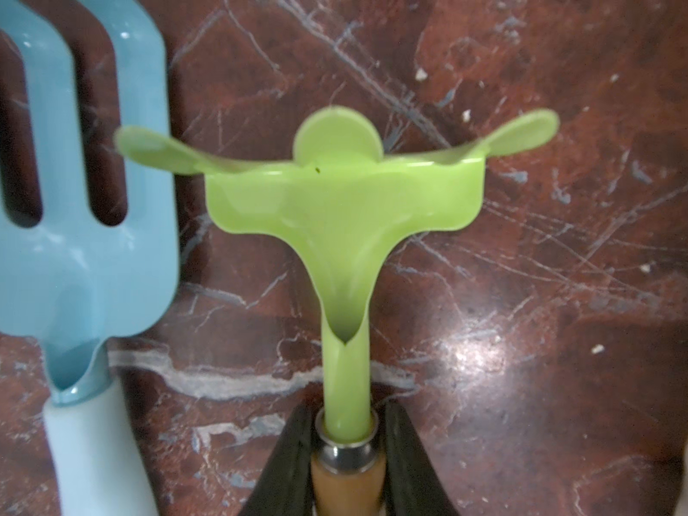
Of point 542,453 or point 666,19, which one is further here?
point 542,453

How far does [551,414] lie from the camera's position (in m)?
0.092

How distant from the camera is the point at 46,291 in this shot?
0.086m

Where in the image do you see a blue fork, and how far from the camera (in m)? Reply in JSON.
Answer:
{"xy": [63, 223], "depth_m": 0.083}

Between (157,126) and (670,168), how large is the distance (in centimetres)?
13.7

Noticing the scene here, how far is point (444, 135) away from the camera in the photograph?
0.077 metres

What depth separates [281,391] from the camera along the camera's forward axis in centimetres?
9.7

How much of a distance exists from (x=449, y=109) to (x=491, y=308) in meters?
0.055

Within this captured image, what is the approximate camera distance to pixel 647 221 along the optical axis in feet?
0.255

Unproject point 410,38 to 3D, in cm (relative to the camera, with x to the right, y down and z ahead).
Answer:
(1.7, -5.2, 7.3)

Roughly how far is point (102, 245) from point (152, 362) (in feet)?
0.129

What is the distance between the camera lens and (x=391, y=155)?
7.2 cm

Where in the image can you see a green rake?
(340, 201)

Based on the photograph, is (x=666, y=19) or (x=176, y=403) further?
(x=176, y=403)

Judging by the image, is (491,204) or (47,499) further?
(47,499)

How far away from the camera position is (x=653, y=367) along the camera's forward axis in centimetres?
8.6

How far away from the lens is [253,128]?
0.080m

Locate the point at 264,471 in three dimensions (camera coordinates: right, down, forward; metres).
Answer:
(-0.018, 0.046, 0.067)

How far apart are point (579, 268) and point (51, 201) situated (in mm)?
151
